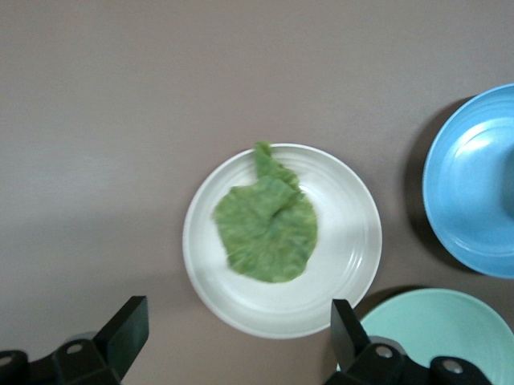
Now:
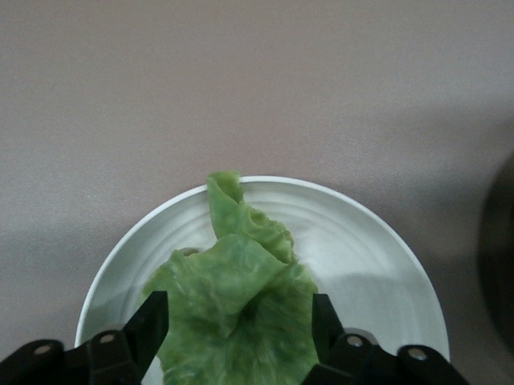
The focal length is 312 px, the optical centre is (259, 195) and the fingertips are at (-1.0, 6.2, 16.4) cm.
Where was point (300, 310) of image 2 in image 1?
[304, 217]
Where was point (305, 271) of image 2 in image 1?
[305, 196]
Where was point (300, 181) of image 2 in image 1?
[303, 146]
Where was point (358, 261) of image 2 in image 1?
[335, 191]
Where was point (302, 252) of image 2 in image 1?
[304, 186]
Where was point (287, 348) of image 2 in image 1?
[297, 239]
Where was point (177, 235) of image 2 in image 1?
[233, 178]
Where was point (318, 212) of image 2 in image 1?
[312, 163]
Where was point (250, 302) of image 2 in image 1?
[276, 212]
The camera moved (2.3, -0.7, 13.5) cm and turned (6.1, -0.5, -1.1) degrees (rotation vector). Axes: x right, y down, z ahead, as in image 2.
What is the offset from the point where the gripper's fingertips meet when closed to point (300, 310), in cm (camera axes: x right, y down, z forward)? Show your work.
In image 1: (304, 217)
Lens distortion: small
Without the rotation = (304, 217) rotated by (-6.1, 0.5, 1.1) degrees = (307, 252)
Disparity in y = 252 - 310 = -58 px
Pixels from centre = 252 - 195 = 57 px
Depth = (focal length * move down - pixels from centre * move ahead) / disparity = (312 * (-0.7) - 57 * 13.5) / (-58) = (-218.4 - 769.5) / (-58) = -987.9 / (-58) = 17.0 cm
Right of the camera = (x - centre x) * depth / focal length = (300 - 259) * 17.0 / 312 = 2.2 cm
Down from the camera = (y - centre y) * depth / focal length = (310 - 195) * 17.0 / 312 = 6.3 cm
Offset = (right, down, depth) - fingertips = (2.2, 6.3, 17.0) - (-1.0, 6.2, 16.4) = (3.2, 0.1, 0.6) cm
Would closing now pinch that exact spot? maybe
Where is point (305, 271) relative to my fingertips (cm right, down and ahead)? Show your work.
In image 1: (305, 196)
Lens distortion: small
Without the rotation = (305, 196) rotated by (-6.1, 0.5, 1.1) degrees = (308, 230)
Disparity in y = 230 - 271 = -41 px
Pixels from centre = 230 - 195 = 35 px
Depth = (focal length * move down - pixels from centre * move ahead) / disparity = (312 * (-0.7) - 35 * 13.5) / (-41) = (-218.4 - 472.5) / (-41) = -690.9 / (-41) = 16.9 cm
Right of the camera = (x - centre x) * depth / focal length = (305 - 259) * 16.9 / 312 = 2.5 cm
Down from the camera = (y - centre y) * depth / focal length = (271 - 195) * 16.9 / 312 = 4.1 cm
Offset = (right, down, depth) - fingertips = (2.5, 4.1, 16.9) - (-1.0, 6.2, 16.4) = (3.5, -2.1, 0.5) cm
Would closing now pinch that exact spot? no
